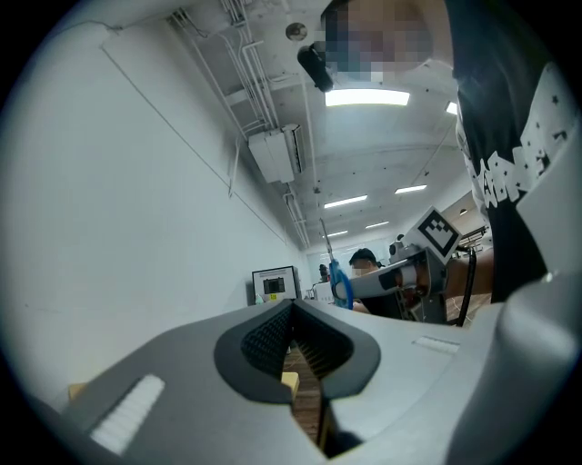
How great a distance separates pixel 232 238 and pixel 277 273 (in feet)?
1.87

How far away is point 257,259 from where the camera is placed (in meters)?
1.79

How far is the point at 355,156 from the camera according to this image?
9.383 feet

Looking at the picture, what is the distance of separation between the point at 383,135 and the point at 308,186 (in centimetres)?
235.1

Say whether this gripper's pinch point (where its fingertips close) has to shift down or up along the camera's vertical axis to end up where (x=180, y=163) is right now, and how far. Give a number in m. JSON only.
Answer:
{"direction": "up", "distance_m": 0.544}

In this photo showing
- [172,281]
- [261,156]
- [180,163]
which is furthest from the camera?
[261,156]

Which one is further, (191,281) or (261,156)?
(261,156)

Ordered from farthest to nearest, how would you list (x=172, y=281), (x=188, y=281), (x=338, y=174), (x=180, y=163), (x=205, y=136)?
(x=338, y=174)
(x=205, y=136)
(x=180, y=163)
(x=188, y=281)
(x=172, y=281)

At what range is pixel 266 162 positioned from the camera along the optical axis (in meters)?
2.06

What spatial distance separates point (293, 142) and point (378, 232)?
18.745 feet

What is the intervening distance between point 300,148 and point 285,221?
2.77 metres

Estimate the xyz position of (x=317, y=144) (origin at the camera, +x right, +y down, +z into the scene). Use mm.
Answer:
(564, -1817, 2547)

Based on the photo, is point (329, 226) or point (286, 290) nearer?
point (286, 290)

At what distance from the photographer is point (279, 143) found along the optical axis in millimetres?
1774

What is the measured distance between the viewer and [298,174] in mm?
3431

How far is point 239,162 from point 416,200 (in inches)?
277.29

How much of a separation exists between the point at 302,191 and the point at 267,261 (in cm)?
275.0

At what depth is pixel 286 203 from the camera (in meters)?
3.21

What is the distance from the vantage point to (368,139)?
2.40 metres

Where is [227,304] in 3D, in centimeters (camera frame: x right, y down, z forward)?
(-50.2, 58.3, 96.6)

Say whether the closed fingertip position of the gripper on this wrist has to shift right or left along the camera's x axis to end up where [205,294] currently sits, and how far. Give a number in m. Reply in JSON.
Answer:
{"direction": "left", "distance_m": 0.574}

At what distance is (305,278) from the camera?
5185mm

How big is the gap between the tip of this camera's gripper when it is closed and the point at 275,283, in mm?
1224

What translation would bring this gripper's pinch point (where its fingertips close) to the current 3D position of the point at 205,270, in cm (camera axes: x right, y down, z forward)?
(-60.6, 21.5, 74.2)

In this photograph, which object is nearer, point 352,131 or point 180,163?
point 180,163

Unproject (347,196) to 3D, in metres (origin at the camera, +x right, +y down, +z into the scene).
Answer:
(2.071, -1.286, 4.685)

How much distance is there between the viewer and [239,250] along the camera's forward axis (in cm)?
139.5
